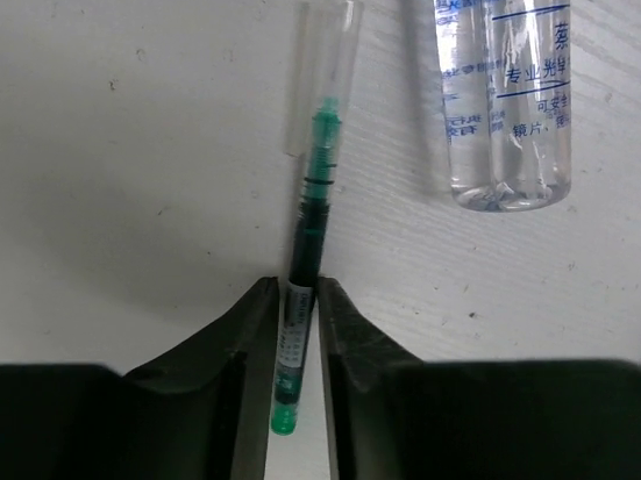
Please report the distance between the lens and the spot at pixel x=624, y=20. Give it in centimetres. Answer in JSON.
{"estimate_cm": 13}
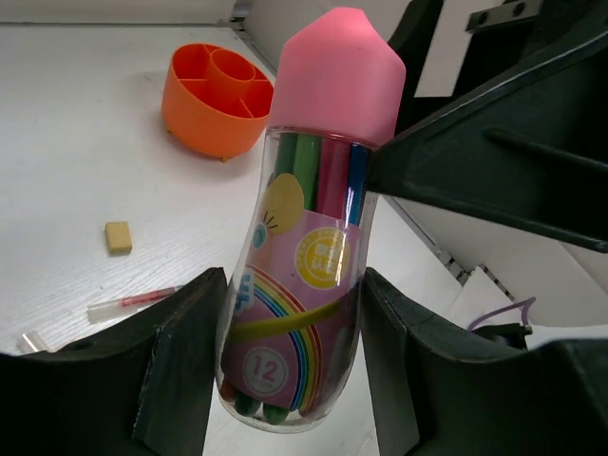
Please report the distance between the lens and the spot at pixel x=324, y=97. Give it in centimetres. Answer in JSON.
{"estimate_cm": 10}
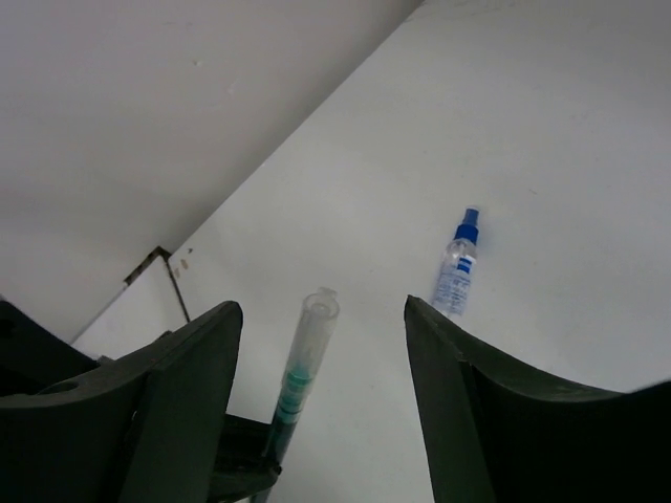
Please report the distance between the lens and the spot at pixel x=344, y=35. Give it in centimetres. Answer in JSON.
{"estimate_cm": 68}
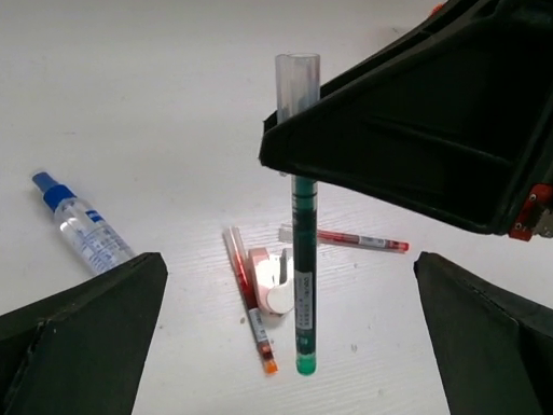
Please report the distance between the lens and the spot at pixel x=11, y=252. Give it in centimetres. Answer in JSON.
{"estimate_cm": 37}
